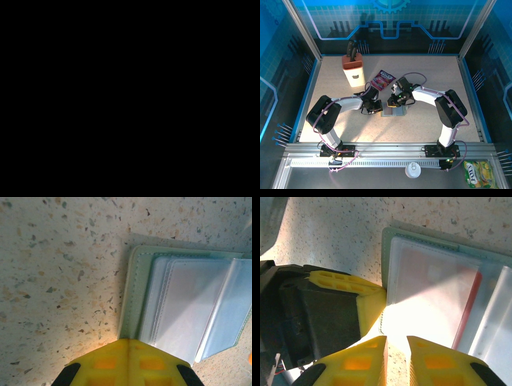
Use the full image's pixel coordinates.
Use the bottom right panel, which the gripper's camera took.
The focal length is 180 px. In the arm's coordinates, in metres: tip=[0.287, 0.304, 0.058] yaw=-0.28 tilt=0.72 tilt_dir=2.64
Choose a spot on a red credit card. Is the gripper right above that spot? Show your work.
Red credit card: at (469, 306)
Spot straight below the gripper: (433, 315)
Offset right in the picture ≈ 0.023 m
Offset up in the picture ≈ 0.014 m
Picture right, in the arm's axes = (cos(yaw), sin(yaw)) = (cos(-0.28), sin(-0.28)) = (0.961, -0.276)
Picture up, in the arm's axes = (-sin(yaw), cos(yaw)) = (0.276, 0.961)
Move = offset right * picture right + offset up * picture up = 0.023 * (0.961, -0.276) + 0.014 * (0.276, 0.961) = (0.026, 0.007) m
Target = tip + move = (0.287, 0.304) + (0.026, 0.007) = (0.313, 0.311) m
Length of the move = sqrt(0.026^2 + 0.007^2) = 0.027 m
Lined up (within 0.02 m)? 0.027 >= 0.02, so no
